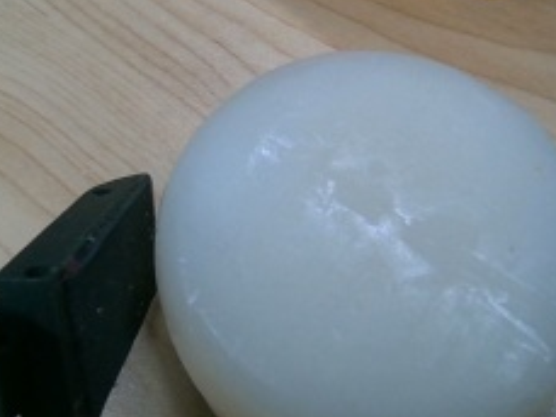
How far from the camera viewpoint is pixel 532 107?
12.3 centimetres

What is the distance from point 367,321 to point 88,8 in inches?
4.77

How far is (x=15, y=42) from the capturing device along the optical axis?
0.137 metres

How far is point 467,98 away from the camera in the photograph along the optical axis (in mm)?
74

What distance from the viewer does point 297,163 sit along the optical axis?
0.069 m

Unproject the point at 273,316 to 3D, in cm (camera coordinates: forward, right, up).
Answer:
(6.3, 0.0, -1.3)

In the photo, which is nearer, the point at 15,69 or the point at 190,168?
the point at 190,168

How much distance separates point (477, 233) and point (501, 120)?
19mm

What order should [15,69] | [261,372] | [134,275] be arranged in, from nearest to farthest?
[261,372] → [134,275] → [15,69]

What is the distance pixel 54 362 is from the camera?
2.58 inches

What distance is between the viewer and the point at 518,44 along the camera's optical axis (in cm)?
13.2

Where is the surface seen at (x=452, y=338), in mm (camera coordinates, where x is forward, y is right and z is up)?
(60, 20, -15)

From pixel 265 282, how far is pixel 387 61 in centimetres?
3.9

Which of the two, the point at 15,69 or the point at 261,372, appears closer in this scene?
the point at 261,372

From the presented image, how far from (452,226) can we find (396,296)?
0.038 ft

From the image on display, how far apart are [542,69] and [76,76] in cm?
11.6

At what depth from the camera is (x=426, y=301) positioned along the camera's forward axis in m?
0.062

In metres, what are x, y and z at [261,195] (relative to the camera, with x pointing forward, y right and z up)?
(0.068, -0.002, 0.002)

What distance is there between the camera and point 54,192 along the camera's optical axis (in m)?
0.118

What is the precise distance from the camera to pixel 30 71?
133mm

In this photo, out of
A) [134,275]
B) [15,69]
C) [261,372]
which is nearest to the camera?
[261,372]
